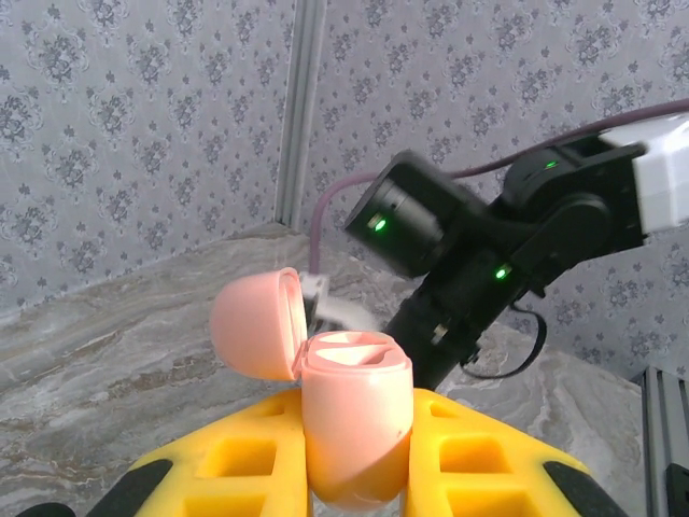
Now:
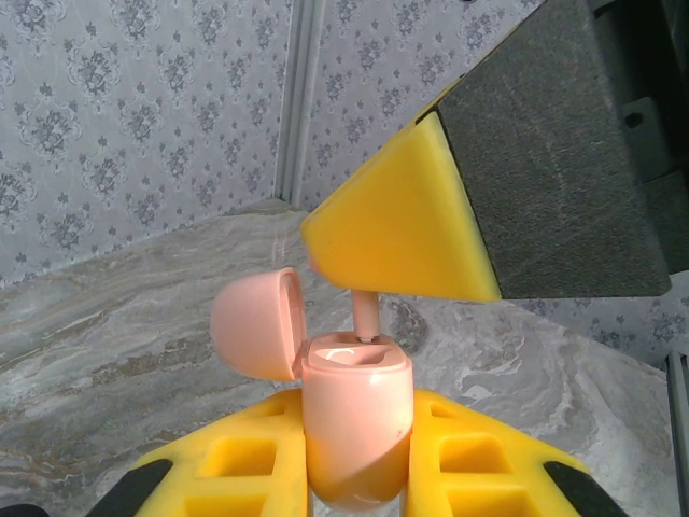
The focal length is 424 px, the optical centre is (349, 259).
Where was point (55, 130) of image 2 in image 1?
[76, 167]
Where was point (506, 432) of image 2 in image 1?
on the gripper
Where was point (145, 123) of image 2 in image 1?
[156, 157]
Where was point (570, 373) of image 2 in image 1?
[549, 387]
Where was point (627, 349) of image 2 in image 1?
[606, 365]
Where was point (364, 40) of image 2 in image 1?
[358, 77]
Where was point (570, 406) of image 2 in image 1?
[547, 418]
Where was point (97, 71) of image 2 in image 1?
[114, 113]
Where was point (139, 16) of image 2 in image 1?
[152, 64]
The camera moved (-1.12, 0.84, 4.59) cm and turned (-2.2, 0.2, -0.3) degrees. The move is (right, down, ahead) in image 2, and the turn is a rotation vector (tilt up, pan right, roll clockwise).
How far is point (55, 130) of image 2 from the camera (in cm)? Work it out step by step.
In image 1: (76, 167)
Lens distortion: small
With the camera's turn undone = (76, 167) rotated by (2.2, -0.2, 0.3) degrees = (72, 148)
Shift in y = 148 − 130 = 18 px
Pixels from centre = 148 − 259 = -111 px
Depth = (focal length × move down − pixels from centre × move ahead) ÷ shift = (424 × 0.84 − (-111) × 4.59) ÷ 18 = (356.16 − (-509.49)) ÷ 18 = 865.65 ÷ 18 = 48.1 cm
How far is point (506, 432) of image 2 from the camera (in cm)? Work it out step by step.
In image 1: it moves with the camera, so can't triangulate
Depth ≈ 6.9 cm
